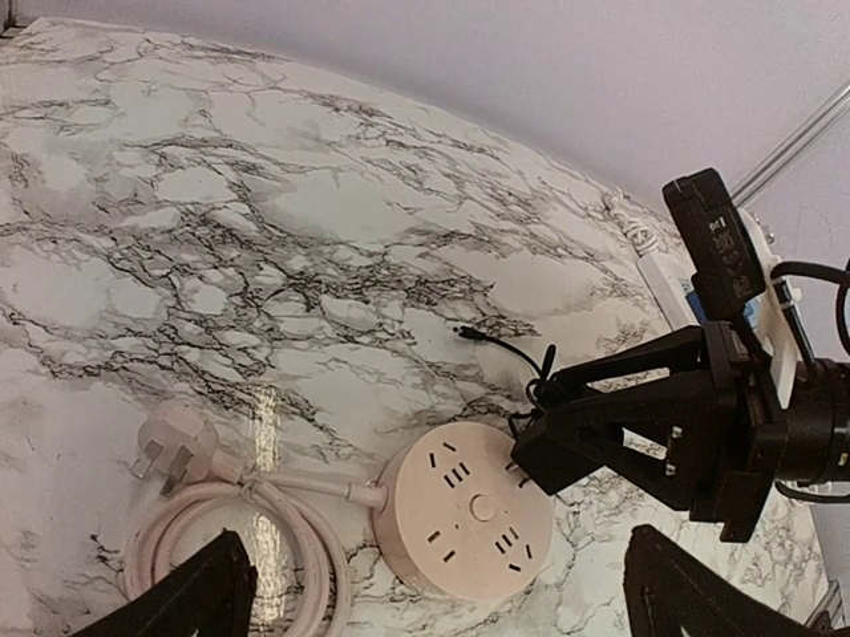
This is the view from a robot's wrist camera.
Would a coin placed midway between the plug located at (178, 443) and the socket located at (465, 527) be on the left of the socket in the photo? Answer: Yes.
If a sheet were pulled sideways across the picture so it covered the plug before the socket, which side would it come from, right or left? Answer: Left.
